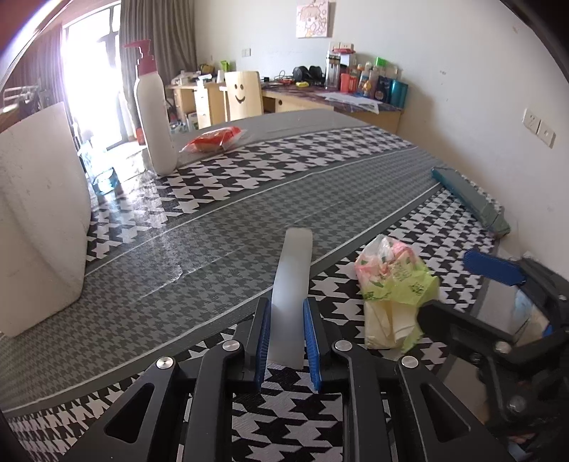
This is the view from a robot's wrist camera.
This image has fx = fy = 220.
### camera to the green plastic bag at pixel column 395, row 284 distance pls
Looks like 11.7cm.

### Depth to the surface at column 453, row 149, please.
Around 73.9cm.

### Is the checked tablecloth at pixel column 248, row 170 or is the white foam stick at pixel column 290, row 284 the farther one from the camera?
The checked tablecloth is further away.

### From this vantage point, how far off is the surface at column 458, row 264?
Close to 16.8cm.

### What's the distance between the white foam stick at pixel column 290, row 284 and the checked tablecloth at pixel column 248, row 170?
Roughly 17.2cm.

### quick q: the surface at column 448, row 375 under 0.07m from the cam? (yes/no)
no

